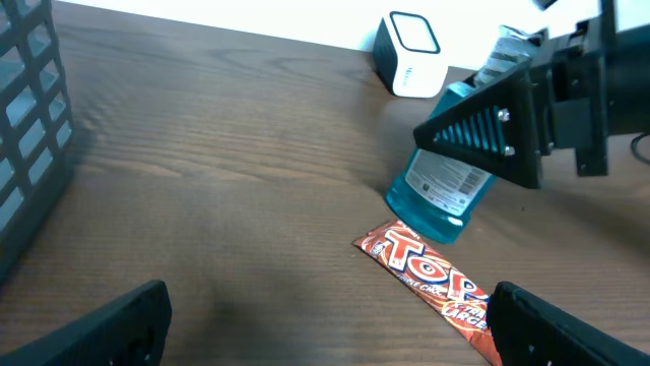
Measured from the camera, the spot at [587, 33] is 18.4 cm away.
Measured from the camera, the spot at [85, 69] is 38.5 cm away.
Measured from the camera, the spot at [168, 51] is 45.4 cm away.
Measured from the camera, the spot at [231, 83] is 43.0 cm away.
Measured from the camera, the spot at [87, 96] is 35.2 cm away.
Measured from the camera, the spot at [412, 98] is 51.4 cm away.
